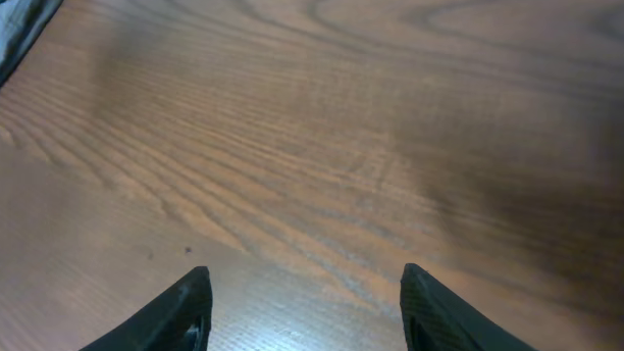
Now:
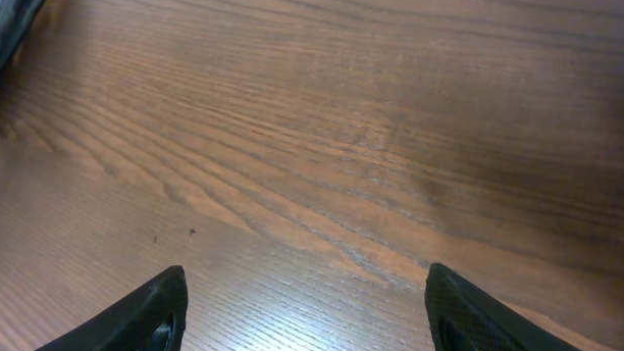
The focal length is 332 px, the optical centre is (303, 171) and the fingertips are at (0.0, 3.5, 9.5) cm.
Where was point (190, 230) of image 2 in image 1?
[185, 248]
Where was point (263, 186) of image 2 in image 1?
[260, 208]
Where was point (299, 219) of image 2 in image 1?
[294, 243]
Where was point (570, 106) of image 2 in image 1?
[557, 146]
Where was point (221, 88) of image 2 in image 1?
[224, 110]
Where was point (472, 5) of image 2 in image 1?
[467, 46]
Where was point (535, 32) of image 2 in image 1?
[526, 75]
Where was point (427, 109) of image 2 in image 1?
[422, 142]
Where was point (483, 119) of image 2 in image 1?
[475, 155]
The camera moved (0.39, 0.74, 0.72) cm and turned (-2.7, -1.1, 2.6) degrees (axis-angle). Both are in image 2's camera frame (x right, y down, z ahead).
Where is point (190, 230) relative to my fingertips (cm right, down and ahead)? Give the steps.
In image 1: (185, 248)
Lens distortion: small
With the camera's turn undone = (185, 248) rotated by (2.7, 1.1, -2.6) degrees = (196, 236)
Shift in x = 196 − 190 = 6 px, too small to triangulate
Estimated depth ≈ 28.2 cm
Right of the camera = (x − centre x) × depth ÷ focal length = (190 − 303) × 28.2 ÷ 332 = -9.6 cm
Down from the camera = (y − centre y) × depth ÷ focal length = (230 − 171) × 28.2 ÷ 332 = 5.0 cm
Offset = (right, down, depth) − fingertips = (-9.6, 5.0, 28.2) − (0.0, 3.5, 9.5) = (-9.6, 1.5, 18.7) cm
Between the fingers? no
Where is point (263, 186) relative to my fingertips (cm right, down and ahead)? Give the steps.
In image 1: (260, 208)
Lens distortion: small
With the camera's turn undone = (260, 208) rotated by (2.7, 1.1, -2.6) degrees = (268, 194)
Shift in y = 194 − 186 = 8 px, too small to triangulate
Estimated depth ≈ 27.2 cm
Right of the camera = (x − centre x) × depth ÷ focal length = (263 − 303) × 27.2 ÷ 332 = -3.3 cm
Down from the camera = (y − centre y) × depth ÷ focal length = (186 − 171) × 27.2 ÷ 332 = 1.2 cm
Offset = (right, down, depth) − fingertips = (-3.3, 1.2, 27.2) − (0.0, 3.5, 9.5) = (-3.3, -2.3, 17.7) cm
Between the fingers? no
